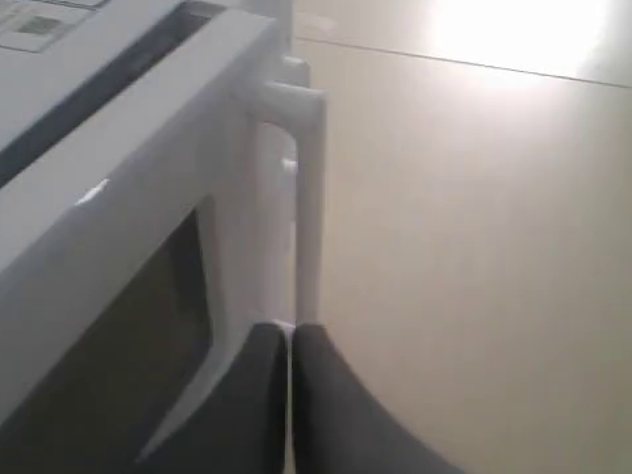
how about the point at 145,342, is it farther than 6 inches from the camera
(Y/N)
Y
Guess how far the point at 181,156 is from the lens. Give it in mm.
263 millimeters
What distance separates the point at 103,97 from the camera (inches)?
10.4 inches
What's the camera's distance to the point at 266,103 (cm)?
29.7 centimeters
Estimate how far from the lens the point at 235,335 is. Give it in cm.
39.5 centimeters
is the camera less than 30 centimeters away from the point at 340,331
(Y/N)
N
